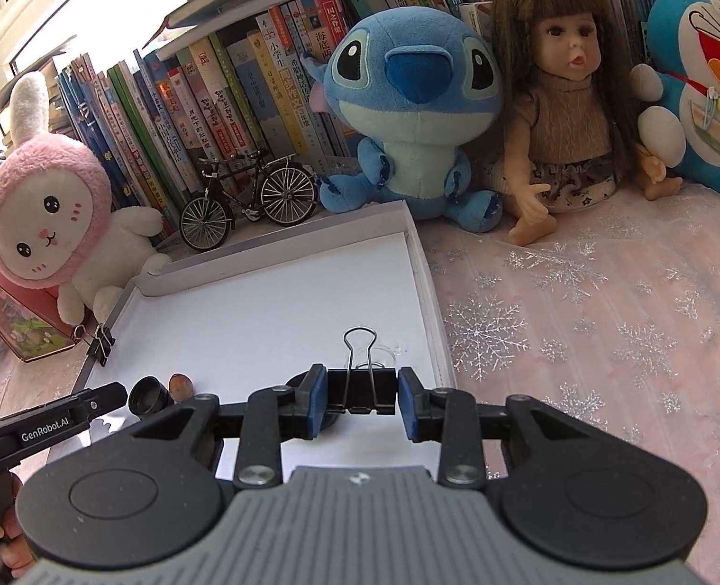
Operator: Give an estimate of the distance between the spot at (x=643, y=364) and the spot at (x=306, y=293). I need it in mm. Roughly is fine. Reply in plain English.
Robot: Looks like 248 mm.
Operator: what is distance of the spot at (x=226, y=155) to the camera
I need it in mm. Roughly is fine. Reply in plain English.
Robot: Approximately 386 mm.
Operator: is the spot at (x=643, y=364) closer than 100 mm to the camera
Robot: no
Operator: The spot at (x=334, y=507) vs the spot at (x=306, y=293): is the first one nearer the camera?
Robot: yes
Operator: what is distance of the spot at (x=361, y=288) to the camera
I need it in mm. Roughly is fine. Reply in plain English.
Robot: Its depth is about 266 mm.
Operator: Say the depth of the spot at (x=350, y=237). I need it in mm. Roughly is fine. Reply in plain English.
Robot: Looks like 302 mm.
